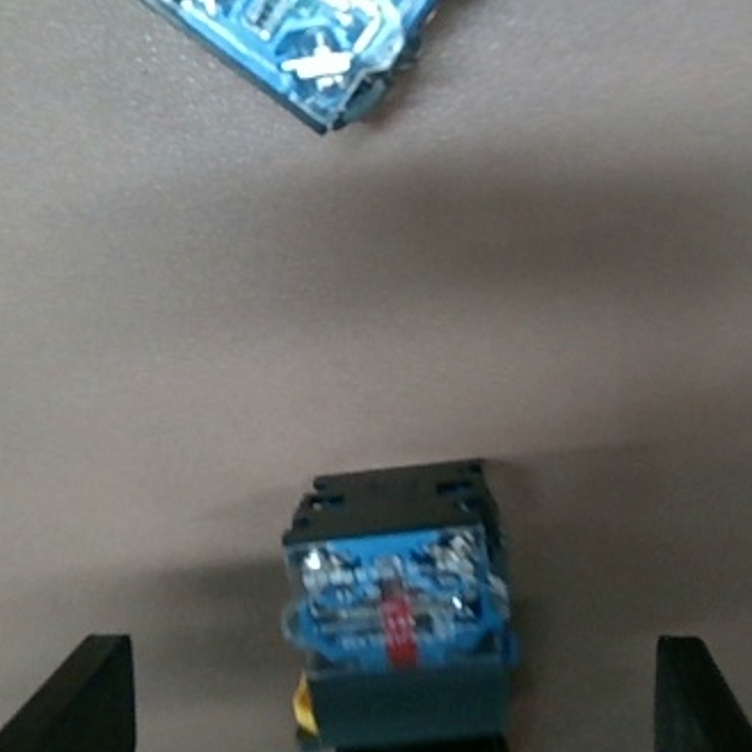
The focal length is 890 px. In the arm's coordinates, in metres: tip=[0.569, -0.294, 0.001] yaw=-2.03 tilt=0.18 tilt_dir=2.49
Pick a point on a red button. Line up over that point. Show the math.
Red button: at (401, 643)
Where the gripper would land: (397, 655)
Error right in the picture ~ 0.002 m
Error up in the picture ~ 0.012 m
Picture right, in the arm's axes = (cos(yaw), sin(yaw)) = (cos(-2.03), sin(-2.03)) = (-0.443, -0.896)
Picture up, in the arm's axes = (-sin(yaw), cos(yaw)) = (0.896, -0.443)
Move = error right * picture right + error up * picture up = 0.002 * (-0.443, -0.896) + 0.012 * (0.896, -0.443) = (0.010, -0.007) m
Goal = tip + move = (0.569, -0.294) + (0.010, -0.007) = (0.579, -0.301) m
Distance to move = sqrt(0.010**2 + (-0.007)**2) = 0.012 m
Already lined up (within 0.02 m)? 0.012 < 0.02, so yes
